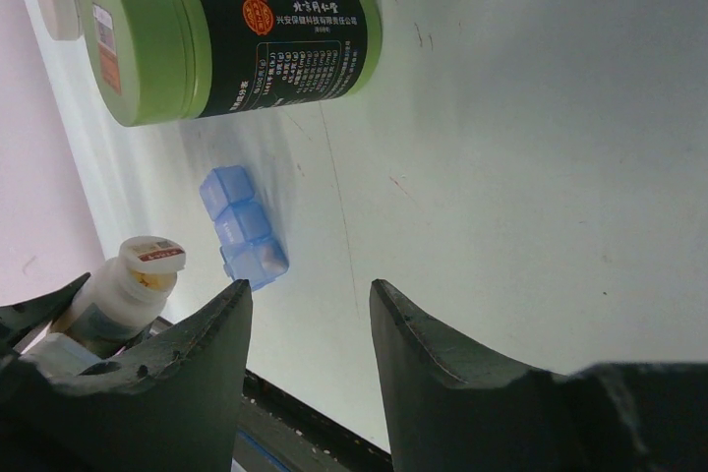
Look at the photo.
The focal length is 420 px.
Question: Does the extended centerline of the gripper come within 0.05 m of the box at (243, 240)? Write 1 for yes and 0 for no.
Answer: 0

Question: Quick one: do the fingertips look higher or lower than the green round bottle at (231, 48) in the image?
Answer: lower

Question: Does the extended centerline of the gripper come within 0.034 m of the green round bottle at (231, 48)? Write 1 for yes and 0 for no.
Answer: 0

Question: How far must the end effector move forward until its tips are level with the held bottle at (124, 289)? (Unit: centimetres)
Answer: 5.7 cm

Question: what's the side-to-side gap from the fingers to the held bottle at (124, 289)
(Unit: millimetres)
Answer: left: 114 mm

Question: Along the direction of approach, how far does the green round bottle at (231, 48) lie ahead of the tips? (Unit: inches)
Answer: 2.1 in

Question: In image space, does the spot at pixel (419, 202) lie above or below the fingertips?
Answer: above

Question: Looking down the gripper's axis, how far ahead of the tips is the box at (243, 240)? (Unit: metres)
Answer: 0.098 m

